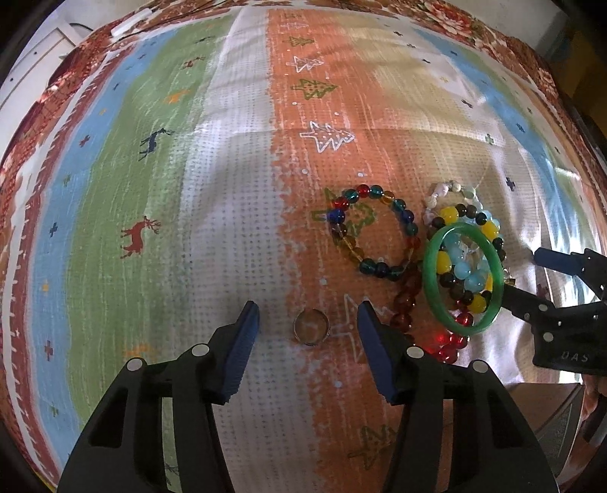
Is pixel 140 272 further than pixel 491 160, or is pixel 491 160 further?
pixel 491 160

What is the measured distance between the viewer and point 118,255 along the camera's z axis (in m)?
0.121

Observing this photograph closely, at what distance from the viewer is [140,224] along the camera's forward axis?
129 millimetres

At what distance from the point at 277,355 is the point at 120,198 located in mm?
161

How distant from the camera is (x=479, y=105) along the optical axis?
0.205 metres

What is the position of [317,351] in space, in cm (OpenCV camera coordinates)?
(0.5, 5.4, 11.7)

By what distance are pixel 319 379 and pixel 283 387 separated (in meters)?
0.020

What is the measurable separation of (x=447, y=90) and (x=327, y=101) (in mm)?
177

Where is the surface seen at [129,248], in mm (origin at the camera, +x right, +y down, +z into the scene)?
(-120, -1, 123)

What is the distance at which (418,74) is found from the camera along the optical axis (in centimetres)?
20.8

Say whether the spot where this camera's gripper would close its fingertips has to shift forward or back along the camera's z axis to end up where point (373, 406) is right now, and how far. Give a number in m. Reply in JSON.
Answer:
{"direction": "back", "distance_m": 0.022}

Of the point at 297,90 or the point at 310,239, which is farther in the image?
the point at 297,90

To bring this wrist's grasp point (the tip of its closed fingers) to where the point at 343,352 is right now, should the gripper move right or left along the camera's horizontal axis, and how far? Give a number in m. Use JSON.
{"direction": "right", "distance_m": 0.020}

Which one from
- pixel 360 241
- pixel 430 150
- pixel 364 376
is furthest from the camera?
pixel 430 150

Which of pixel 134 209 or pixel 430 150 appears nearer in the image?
pixel 134 209

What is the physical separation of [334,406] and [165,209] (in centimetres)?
15.9

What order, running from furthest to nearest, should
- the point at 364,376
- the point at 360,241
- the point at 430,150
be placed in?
the point at 430,150, the point at 360,241, the point at 364,376

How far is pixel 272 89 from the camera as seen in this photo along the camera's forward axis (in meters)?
0.179

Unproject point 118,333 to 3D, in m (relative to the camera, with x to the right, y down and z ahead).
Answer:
(-0.122, 0.053, 0.106)

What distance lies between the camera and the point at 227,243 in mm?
130

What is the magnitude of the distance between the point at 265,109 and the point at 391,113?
11.2 cm

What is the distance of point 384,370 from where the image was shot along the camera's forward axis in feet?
0.228

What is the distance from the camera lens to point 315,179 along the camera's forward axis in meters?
0.149

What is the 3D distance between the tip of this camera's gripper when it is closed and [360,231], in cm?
5.8

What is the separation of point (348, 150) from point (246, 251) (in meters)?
0.104

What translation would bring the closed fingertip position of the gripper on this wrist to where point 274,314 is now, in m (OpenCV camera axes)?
(-0.017, 0.000, -0.010)

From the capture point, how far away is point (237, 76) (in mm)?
185
